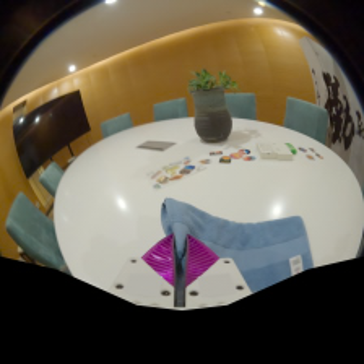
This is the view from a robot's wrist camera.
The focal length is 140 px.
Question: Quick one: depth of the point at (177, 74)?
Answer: 238 cm

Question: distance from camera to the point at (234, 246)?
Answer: 23 cm

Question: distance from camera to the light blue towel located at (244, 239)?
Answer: 24 cm

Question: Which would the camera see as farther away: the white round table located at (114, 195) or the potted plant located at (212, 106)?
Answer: the potted plant

